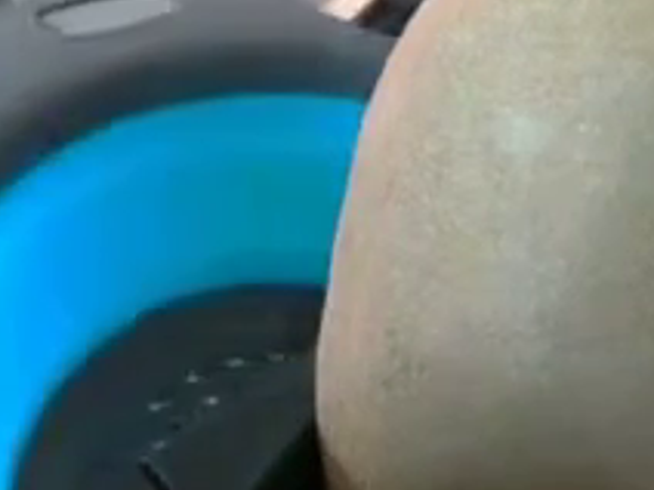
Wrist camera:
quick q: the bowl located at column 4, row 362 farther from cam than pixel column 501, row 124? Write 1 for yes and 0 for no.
1
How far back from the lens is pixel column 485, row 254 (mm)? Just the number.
63
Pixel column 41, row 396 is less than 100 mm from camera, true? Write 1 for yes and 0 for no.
0
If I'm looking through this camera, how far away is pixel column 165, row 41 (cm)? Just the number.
23.6
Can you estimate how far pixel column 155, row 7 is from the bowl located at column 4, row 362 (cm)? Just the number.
8.7
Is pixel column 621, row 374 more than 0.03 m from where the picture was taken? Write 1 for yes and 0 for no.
1
